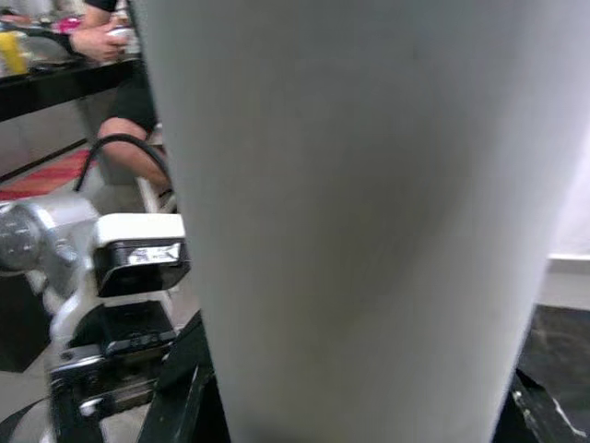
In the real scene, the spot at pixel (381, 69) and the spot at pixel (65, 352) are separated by 19 cm, point to point.
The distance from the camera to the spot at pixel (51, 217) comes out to 27 cm.
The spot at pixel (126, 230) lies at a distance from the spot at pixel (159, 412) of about 13 cm.
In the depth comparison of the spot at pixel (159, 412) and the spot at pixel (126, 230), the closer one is the spot at pixel (159, 412).
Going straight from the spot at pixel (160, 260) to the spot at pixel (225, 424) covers 12 cm.
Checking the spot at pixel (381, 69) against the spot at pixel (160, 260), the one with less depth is the spot at pixel (381, 69).
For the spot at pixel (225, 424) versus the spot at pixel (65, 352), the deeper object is the spot at pixel (65, 352).
